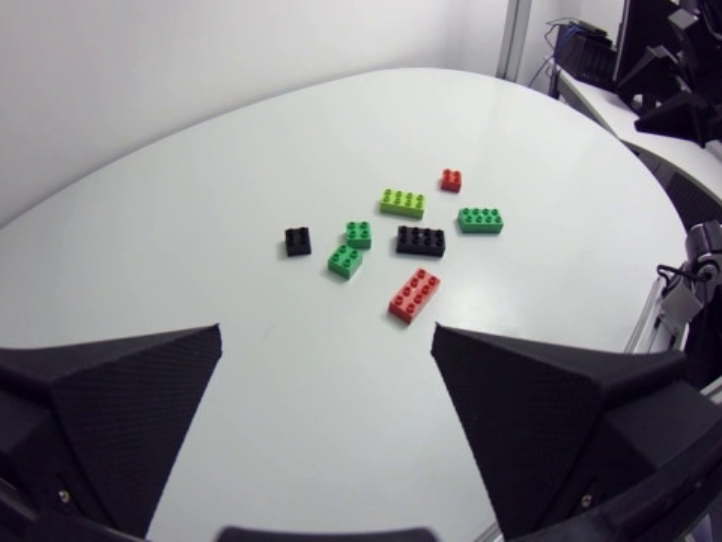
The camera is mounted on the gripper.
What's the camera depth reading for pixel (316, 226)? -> 18.6 inches
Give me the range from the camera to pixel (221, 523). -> 9.4 inches
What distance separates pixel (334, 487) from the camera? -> 10.8 inches
